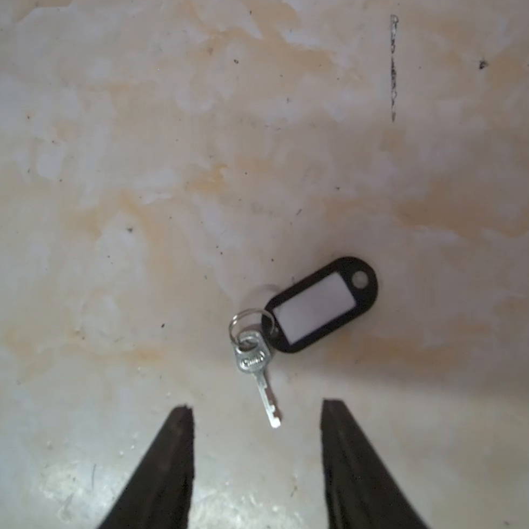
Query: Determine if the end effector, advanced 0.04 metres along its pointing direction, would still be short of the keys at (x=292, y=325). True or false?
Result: True.
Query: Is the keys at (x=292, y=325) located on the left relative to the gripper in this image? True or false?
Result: False.
